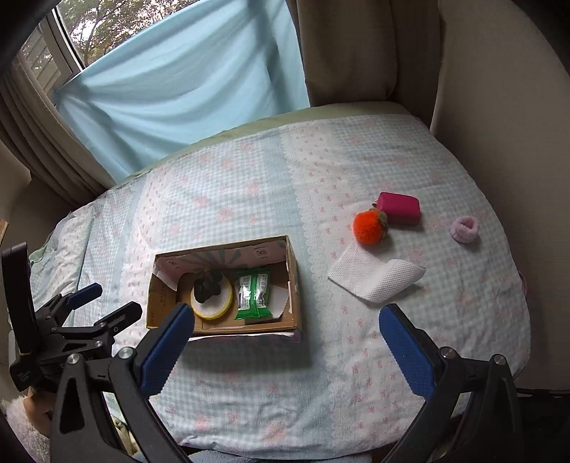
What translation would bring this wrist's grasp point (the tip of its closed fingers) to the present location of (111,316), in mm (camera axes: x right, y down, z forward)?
(-150, 25, 5)

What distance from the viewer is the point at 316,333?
398mm

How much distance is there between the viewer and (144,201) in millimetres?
711

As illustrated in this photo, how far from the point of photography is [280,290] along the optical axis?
0.451m

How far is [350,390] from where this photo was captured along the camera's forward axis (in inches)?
12.81

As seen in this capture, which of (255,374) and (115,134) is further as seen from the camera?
(115,134)

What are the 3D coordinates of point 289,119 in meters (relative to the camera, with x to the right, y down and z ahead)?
(0.014, -0.470, 0.730)

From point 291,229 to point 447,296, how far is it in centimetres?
39.2

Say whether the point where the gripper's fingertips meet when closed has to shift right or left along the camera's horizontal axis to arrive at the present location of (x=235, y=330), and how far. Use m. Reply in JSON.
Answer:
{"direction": "left", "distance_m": 0.084}

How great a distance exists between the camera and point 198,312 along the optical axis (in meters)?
0.445

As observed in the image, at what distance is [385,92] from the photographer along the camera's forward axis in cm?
68.0

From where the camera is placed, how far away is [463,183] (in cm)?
45.5

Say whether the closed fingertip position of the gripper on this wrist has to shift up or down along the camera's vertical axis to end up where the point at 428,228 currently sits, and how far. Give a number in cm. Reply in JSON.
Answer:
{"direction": "up", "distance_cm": 7.3}

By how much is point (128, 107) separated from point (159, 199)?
2.048 ft

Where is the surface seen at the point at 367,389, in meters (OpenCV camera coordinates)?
(0.152, 0.273, 0.321)

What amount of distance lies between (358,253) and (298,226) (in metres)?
0.156

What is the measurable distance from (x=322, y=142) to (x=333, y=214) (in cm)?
27.8

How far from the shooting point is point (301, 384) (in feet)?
1.156

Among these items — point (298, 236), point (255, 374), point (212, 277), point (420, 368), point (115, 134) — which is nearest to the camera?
point (420, 368)

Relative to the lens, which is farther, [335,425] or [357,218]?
[357,218]

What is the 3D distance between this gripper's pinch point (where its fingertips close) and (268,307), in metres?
0.325

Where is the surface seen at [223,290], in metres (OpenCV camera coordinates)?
(-0.137, 0.104, 0.462)

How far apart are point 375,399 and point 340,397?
69 millimetres

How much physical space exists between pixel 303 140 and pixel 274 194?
0.761ft

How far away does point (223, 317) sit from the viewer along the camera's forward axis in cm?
44.9

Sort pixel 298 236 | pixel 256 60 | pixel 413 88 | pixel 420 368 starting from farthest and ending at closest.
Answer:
1. pixel 256 60
2. pixel 413 88
3. pixel 298 236
4. pixel 420 368

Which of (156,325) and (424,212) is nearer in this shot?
(156,325)
